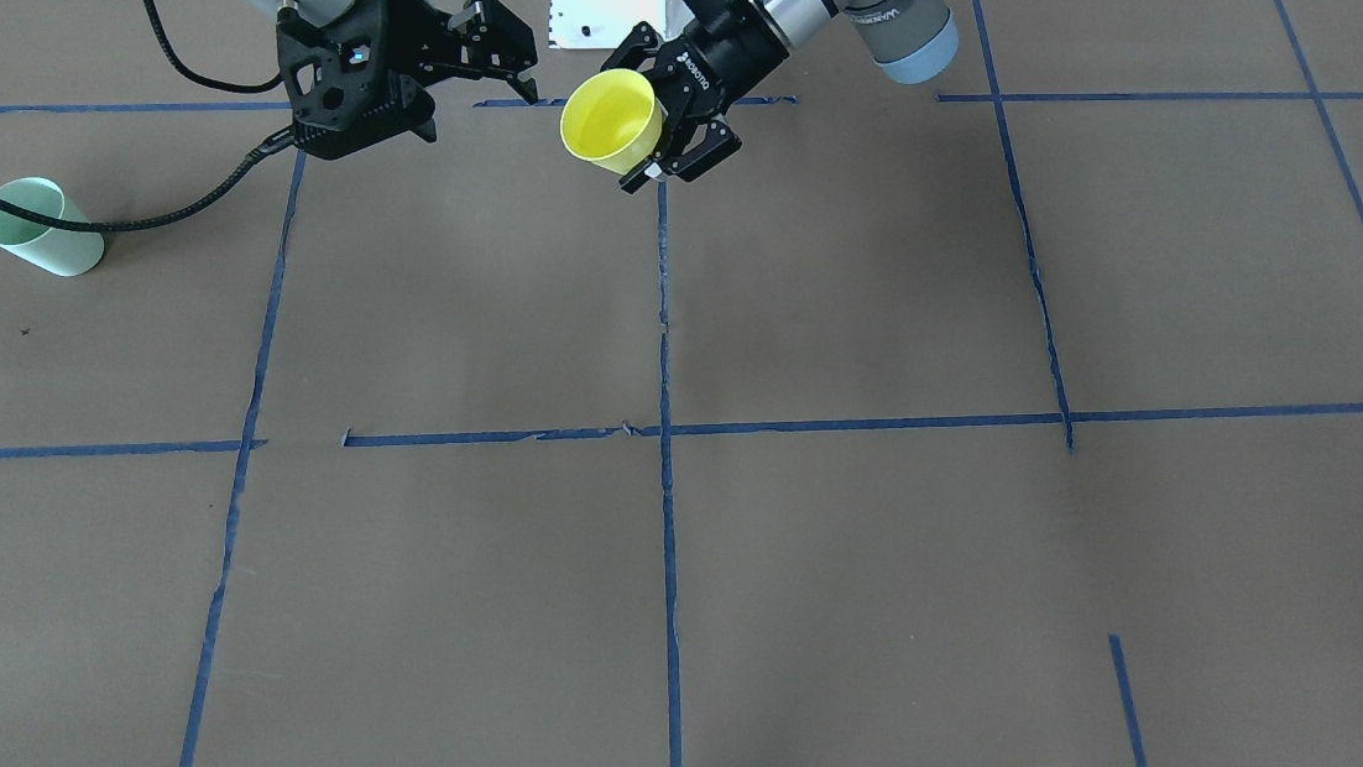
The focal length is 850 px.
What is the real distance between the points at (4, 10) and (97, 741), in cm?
84.6
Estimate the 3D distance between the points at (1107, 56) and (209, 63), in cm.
107.3
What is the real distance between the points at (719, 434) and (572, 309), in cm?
20.2
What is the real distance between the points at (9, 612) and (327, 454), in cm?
28.7
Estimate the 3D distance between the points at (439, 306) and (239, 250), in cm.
22.1
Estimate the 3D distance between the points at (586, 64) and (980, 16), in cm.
49.4
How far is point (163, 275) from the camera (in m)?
0.878
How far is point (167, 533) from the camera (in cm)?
77.7
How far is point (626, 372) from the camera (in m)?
0.856
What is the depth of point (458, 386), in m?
0.844
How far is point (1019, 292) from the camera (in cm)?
91.6
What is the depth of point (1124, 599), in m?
0.784
